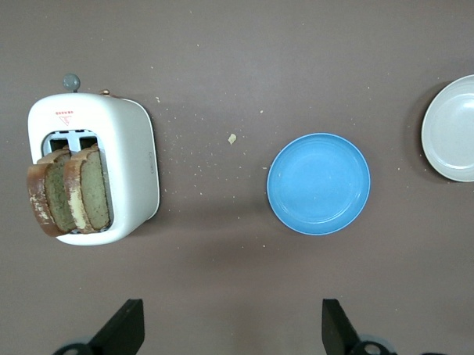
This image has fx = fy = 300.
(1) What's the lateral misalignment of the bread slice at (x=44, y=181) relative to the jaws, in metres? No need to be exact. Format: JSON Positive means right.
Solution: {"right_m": -0.24}
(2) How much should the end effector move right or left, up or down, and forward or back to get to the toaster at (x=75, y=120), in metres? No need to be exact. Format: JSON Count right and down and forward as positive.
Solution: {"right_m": -0.23, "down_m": -0.14, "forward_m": 0.26}
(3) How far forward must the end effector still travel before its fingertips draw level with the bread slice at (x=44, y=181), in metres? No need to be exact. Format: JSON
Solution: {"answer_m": 0.20}
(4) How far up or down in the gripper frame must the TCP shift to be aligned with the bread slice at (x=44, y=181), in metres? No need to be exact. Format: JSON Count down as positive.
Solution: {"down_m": -0.06}
